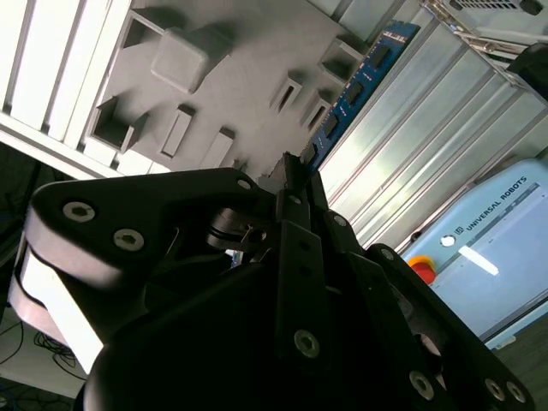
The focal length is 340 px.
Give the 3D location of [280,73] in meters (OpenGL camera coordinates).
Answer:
(0.007, 0.125, -0.327)

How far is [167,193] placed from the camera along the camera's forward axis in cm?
9.3

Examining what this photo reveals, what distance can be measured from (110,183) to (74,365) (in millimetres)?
2059

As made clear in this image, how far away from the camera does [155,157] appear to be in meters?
0.374

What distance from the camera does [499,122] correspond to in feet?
1.161

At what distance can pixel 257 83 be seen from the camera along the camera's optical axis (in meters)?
0.332

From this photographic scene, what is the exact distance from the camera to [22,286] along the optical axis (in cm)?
8.4

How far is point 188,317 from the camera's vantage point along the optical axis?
0.221 feet

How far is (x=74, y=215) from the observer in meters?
0.073

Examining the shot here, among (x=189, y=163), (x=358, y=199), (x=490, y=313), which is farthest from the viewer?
(x=490, y=313)

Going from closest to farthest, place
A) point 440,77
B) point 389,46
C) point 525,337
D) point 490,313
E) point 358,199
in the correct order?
1. point 389,46
2. point 440,77
3. point 358,199
4. point 490,313
5. point 525,337

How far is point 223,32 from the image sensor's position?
1.014ft

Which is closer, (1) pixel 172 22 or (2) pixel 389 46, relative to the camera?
(2) pixel 389 46

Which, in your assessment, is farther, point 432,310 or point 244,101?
point 244,101

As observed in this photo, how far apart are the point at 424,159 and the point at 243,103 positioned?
0.683 feet

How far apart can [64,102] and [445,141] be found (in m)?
0.408

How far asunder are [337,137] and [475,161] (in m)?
0.305

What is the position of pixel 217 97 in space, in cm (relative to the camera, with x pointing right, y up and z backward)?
(-5.5, 10.6, -33.9)

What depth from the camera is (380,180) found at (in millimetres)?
392

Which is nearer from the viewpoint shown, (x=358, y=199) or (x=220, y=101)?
(x=220, y=101)

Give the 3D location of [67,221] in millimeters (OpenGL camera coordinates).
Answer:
(-43, -4, -71)

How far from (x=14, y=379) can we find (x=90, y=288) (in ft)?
7.681

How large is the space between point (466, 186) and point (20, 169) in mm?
1460
